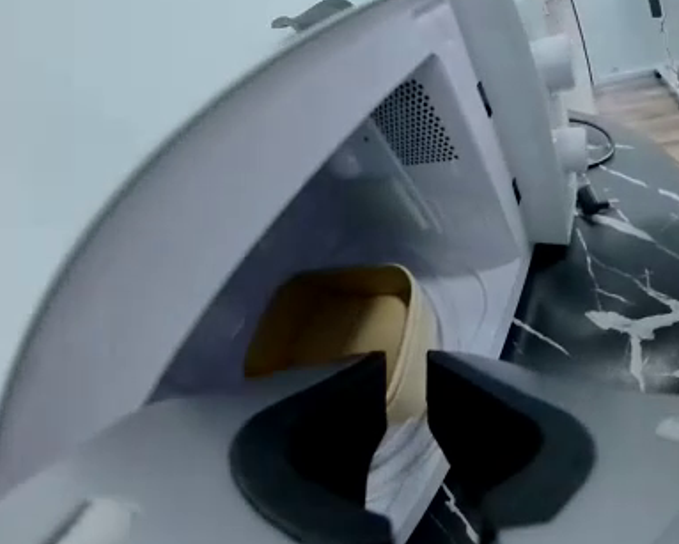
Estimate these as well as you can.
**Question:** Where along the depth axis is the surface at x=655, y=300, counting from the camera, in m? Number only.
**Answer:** 0.122

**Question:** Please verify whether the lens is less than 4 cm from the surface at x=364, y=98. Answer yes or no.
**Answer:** No

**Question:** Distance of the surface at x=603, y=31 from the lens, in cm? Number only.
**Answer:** 68.0

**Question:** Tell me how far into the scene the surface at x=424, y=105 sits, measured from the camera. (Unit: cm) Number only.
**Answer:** 12.3

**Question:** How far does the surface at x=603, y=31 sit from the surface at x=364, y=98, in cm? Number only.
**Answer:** 213.4

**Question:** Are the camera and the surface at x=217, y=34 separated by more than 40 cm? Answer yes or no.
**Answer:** Yes

